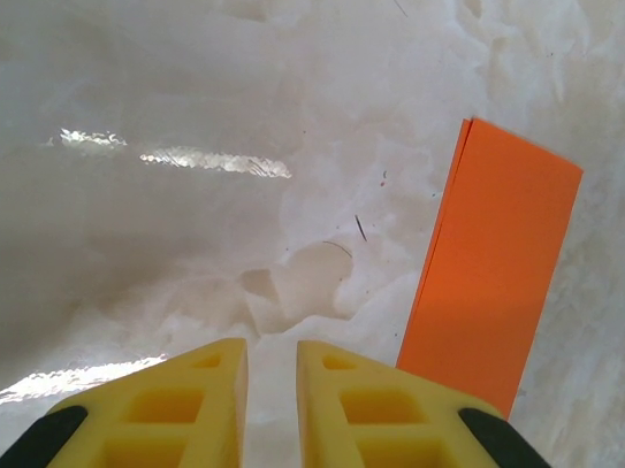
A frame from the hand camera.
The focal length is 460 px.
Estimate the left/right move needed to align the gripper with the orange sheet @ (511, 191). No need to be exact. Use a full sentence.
Compared with the fingertips, the orange sheet sits off to the side by 10 cm right.
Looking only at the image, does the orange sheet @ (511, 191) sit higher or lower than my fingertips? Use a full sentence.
The orange sheet @ (511, 191) is higher in the image.
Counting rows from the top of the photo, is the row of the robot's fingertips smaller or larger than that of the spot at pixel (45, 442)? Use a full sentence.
The row number is smaller for the robot's fingertips.
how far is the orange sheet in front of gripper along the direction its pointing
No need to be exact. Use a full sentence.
To be level with the orange sheet, the gripper must still advance 10 cm.
